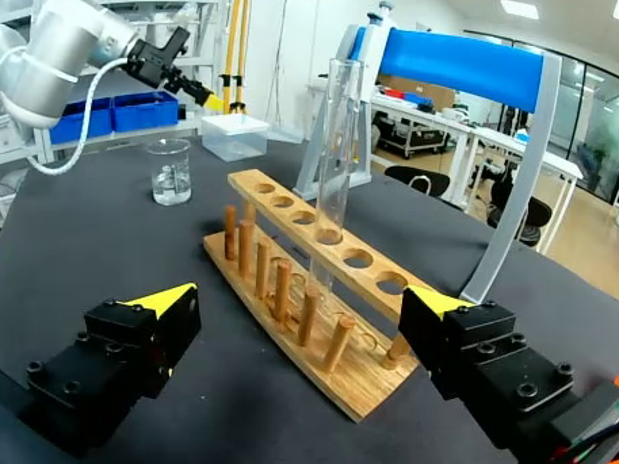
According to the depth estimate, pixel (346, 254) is 20.1 cm from the camera.
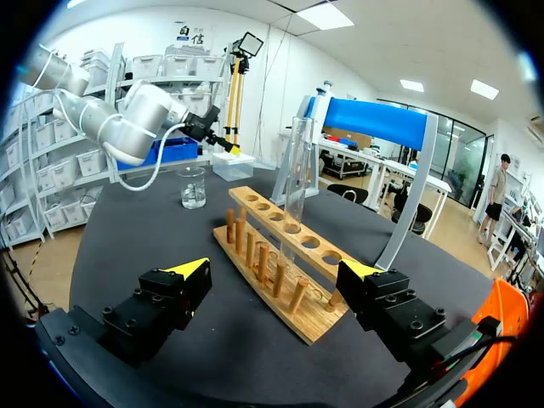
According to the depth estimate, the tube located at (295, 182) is 17.6 cm from the camera.
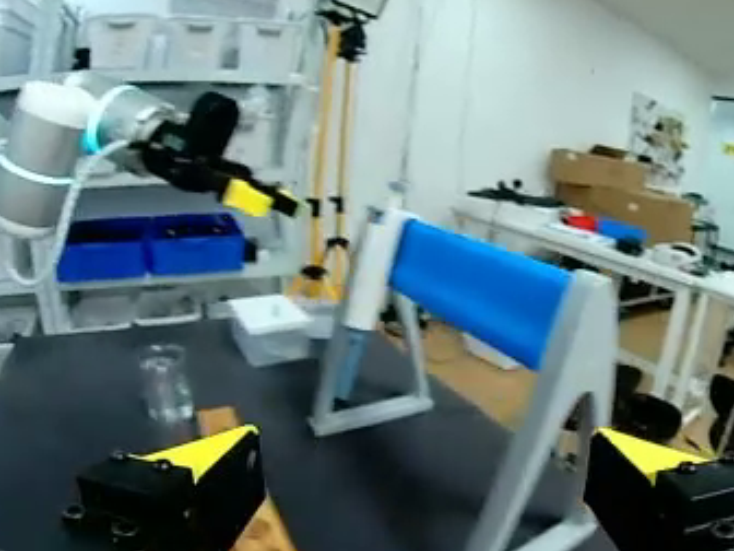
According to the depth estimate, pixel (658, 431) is 135.8 cm from the camera.
